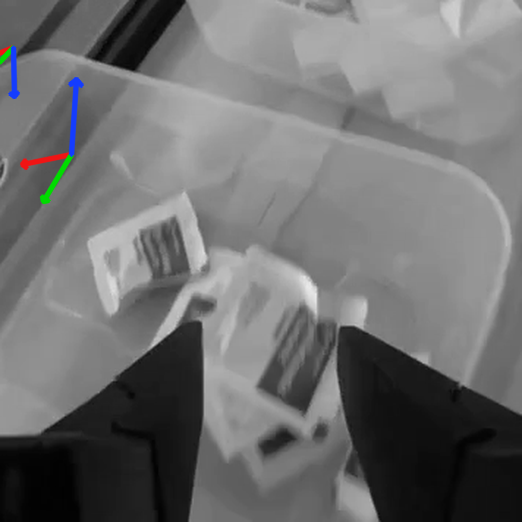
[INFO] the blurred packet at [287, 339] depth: 6.8 inches
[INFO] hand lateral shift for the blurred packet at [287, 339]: right 0.4 inches
